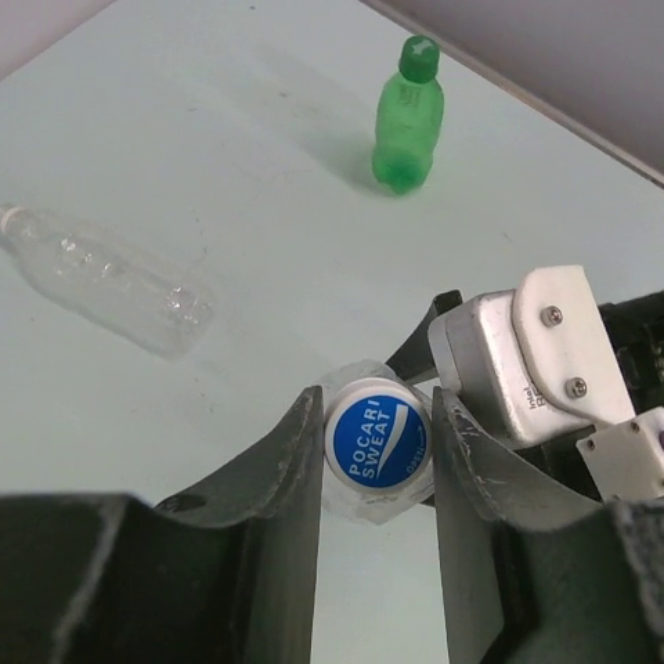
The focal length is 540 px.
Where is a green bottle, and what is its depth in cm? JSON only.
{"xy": [410, 104], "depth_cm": 46.0}
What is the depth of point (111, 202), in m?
0.53
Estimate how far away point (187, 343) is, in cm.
48.5
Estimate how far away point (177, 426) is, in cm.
46.0
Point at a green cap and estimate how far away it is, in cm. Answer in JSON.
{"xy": [419, 58], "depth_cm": 41.8}
